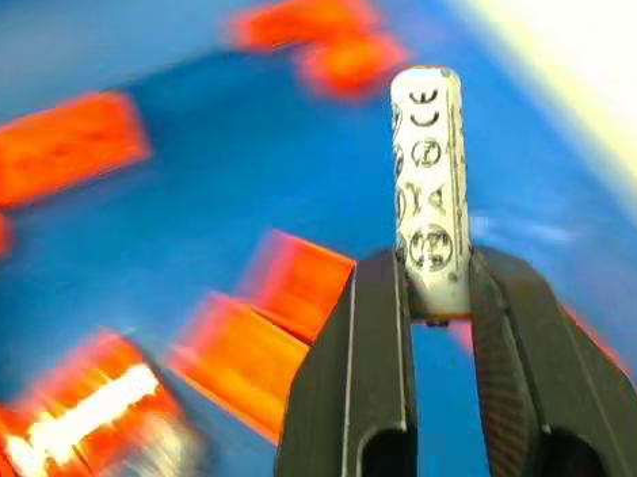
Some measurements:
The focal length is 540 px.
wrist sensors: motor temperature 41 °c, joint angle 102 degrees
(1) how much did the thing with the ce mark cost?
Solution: i can't tell its price from a photo.
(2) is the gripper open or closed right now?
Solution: it's closed around something it's holding.
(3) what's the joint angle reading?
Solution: 102 degrees
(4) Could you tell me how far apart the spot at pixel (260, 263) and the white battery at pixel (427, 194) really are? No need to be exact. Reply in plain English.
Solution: From the spot at pixel (260, 263) to the white battery at pixel (427, 194) it is 11 cm.
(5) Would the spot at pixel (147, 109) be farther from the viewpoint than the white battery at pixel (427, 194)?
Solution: Yes.
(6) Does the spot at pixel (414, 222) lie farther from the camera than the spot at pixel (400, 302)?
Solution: Yes.
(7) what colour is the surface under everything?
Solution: mostly blue
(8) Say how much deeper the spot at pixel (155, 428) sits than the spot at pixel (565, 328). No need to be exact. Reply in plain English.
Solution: The spot at pixel (155, 428) sits deeper in the scene than the spot at pixel (565, 328), by 11 cm.
